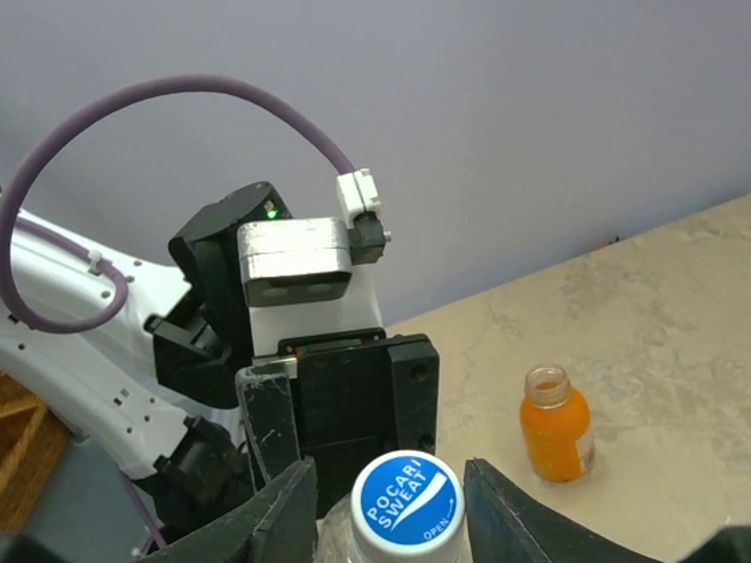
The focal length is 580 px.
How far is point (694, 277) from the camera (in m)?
0.712
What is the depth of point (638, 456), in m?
0.551
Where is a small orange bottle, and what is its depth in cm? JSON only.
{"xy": [556, 408], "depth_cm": 50.4}
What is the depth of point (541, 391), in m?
0.503
